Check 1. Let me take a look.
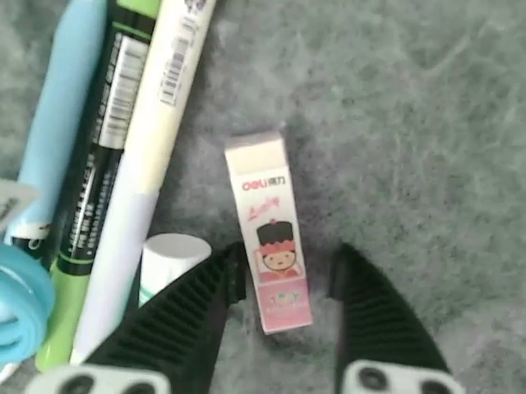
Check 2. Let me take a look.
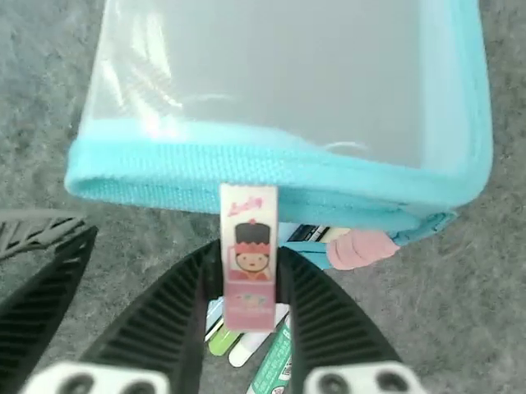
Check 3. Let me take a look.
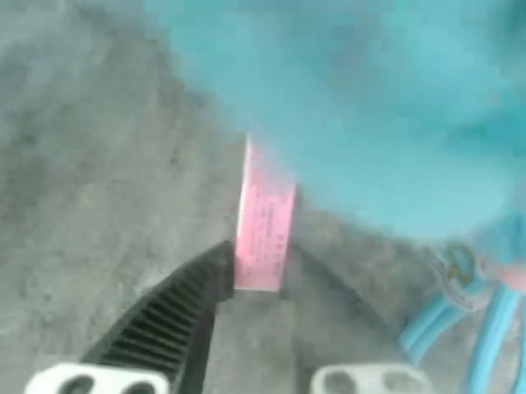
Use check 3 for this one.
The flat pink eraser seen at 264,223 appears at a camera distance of five inches.
